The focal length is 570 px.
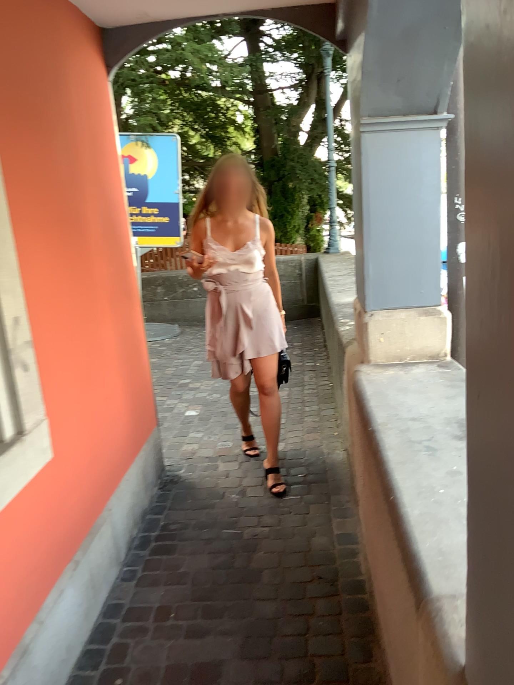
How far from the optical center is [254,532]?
97.5 inches

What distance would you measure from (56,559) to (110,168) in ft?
5.51

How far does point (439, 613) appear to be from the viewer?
3.17 feet

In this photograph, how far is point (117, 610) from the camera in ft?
6.81

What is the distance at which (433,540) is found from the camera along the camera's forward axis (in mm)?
1156

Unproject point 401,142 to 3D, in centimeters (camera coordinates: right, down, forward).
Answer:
(55, -76, 217)

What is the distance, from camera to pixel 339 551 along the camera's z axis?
2.29 meters

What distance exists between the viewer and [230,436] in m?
3.55

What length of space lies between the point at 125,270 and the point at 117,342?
1.43ft

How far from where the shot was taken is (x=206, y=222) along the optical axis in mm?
2738

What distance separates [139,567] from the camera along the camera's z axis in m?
2.31

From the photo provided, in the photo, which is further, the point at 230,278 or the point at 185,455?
the point at 185,455

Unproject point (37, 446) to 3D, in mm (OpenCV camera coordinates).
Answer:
(-678, 327, 1757)

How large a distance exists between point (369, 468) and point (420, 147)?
125 cm

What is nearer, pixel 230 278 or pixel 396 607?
pixel 396 607

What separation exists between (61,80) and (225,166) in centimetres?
77

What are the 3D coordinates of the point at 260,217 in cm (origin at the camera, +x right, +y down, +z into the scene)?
(1, -61, 282)

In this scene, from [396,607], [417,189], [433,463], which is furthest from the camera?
[417,189]

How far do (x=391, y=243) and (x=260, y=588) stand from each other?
1421mm

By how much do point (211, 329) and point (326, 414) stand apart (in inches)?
50.5

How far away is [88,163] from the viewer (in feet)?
7.58

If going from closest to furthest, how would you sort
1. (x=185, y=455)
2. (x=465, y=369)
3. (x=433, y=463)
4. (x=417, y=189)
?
(x=465, y=369), (x=433, y=463), (x=417, y=189), (x=185, y=455)

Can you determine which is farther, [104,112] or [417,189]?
[104,112]
